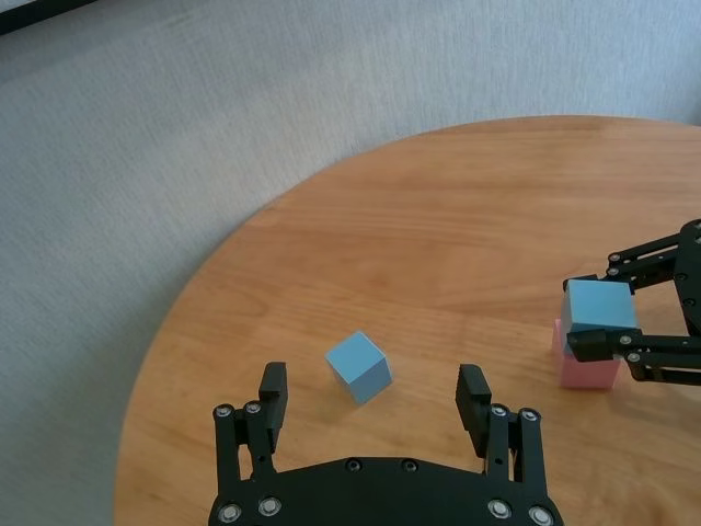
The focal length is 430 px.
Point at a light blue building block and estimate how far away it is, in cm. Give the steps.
Position in the image: (358, 364)
Edges: (343, 342), (379, 391)
Span in the image = √((379 − 343)² + (391 − 342)²) = 61 px
Physical span ≈ 4.1 cm
Depth = focal length × physical span / span in the image = 430 × 4.1 / 61 = 28.9 cm
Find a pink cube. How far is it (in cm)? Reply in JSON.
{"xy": [577, 375], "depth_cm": 25.2}
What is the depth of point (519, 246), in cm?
35.8
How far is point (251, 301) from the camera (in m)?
0.393
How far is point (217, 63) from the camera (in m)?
0.413
